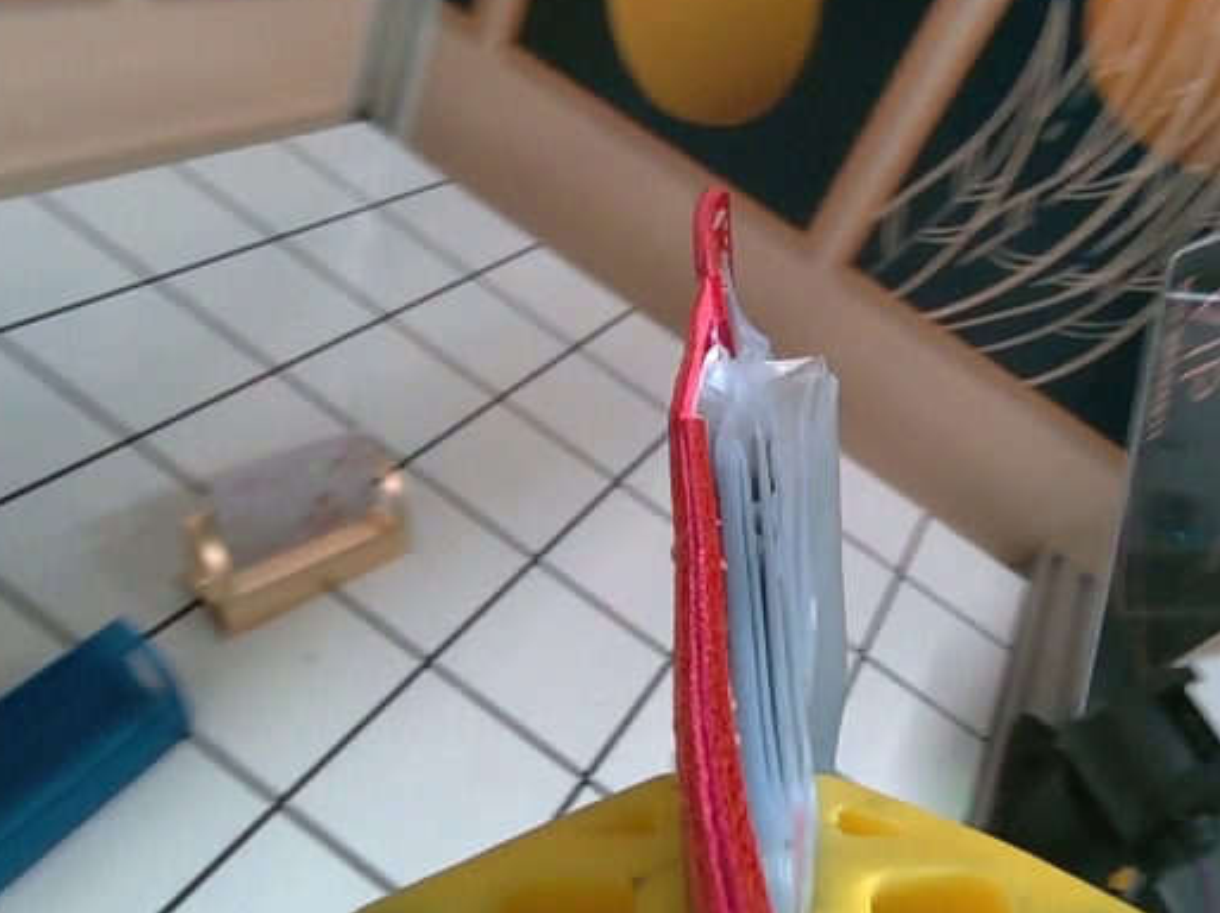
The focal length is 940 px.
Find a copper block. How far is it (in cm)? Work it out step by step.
Position in the image: (300, 531)
Edges: (189, 574), (401, 471)
Size in pixels = √((401 − 189)² + (574 − 471)²) = 236 px
True size ≈ 11.3 cm
Depth = focal length × true size ÷ size in pixels = 940 × 11.3 ÷ 236 = 45.0 cm
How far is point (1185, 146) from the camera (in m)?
0.642
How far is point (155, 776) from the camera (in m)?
0.388
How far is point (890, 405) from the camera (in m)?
0.819
